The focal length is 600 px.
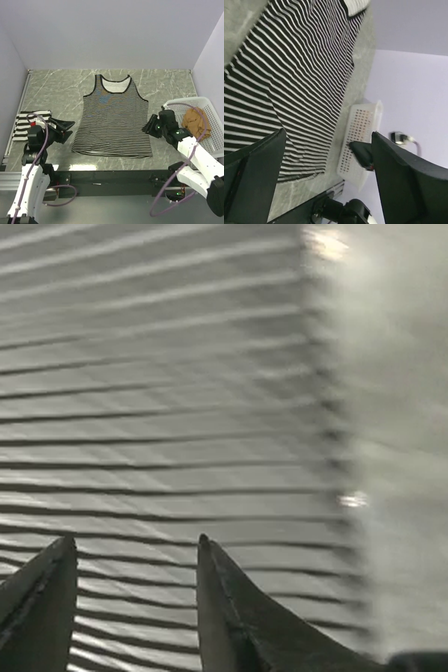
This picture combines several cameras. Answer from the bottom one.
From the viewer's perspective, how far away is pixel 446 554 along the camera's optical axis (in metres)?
0.19

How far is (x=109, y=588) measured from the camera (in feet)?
0.81

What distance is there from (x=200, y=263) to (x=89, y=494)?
0.333 ft

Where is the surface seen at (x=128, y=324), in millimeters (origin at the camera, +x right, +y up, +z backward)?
(-35, 45, -214)

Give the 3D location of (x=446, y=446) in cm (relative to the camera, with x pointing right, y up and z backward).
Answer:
(6.4, 0.0, -18.0)

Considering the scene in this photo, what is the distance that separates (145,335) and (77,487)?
0.235 ft

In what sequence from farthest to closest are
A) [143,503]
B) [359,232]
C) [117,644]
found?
[117,644]
[143,503]
[359,232]

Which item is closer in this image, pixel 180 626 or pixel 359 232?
pixel 359 232

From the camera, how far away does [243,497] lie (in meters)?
0.21

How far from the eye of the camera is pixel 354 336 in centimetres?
18.4

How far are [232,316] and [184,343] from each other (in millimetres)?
20

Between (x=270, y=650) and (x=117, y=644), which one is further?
(x=117, y=644)

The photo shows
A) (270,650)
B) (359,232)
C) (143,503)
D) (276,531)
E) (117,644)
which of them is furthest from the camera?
(117,644)

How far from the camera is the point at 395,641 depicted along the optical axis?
199 millimetres

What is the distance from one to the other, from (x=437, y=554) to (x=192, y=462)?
8.7 centimetres

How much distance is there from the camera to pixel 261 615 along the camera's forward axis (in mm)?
94

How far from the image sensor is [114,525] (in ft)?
0.78

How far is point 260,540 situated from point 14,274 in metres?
0.14

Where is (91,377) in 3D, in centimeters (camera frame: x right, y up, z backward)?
(-5.1, 2.7, -22.6)

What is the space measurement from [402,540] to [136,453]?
9.9 cm

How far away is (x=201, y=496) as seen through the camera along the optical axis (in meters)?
0.22

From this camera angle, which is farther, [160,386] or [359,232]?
[160,386]

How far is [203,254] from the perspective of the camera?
197mm
